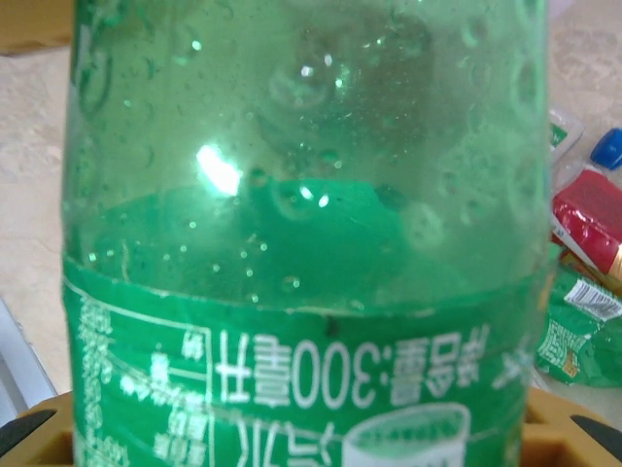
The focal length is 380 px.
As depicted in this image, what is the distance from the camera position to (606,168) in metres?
0.312

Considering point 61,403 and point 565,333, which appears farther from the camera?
point 565,333

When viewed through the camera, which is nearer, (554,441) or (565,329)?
(554,441)

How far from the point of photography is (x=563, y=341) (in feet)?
0.801

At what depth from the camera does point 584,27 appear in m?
0.388

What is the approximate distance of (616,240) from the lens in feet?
0.789

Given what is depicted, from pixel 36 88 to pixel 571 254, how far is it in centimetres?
53.6

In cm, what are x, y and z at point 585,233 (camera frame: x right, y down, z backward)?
(18.1, 0.1, -24.8)

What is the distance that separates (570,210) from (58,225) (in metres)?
0.411

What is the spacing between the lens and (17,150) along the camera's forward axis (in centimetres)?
38.6

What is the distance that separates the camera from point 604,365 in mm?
241

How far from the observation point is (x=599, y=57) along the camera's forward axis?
0.371 m

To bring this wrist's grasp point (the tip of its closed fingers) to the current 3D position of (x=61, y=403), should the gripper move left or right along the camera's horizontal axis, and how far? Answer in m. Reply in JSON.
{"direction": "left", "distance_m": 0.043}

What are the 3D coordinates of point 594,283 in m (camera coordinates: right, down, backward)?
(0.184, 0.034, -0.244)

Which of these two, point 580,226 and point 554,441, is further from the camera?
point 580,226

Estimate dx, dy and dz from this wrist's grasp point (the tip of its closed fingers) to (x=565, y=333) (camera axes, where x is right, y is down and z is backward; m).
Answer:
(0.167, 0.033, -0.154)

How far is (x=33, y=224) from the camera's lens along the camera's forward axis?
0.349 metres

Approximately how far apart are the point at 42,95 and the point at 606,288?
21.55 inches

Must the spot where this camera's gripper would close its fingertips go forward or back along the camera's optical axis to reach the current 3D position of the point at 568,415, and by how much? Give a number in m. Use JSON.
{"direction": "back", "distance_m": 0.032}

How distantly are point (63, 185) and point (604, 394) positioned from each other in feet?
1.522

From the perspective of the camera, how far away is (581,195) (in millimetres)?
252

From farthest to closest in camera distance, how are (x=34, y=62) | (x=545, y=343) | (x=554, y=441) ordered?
(x=34, y=62) → (x=545, y=343) → (x=554, y=441)

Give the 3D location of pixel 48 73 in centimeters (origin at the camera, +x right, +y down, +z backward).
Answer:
(-29.4, -17.7, -42.7)

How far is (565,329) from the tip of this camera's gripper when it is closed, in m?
0.230

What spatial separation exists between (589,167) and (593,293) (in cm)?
8.6

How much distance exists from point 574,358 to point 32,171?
482mm

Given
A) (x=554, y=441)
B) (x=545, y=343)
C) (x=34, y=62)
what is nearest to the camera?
(x=554, y=441)
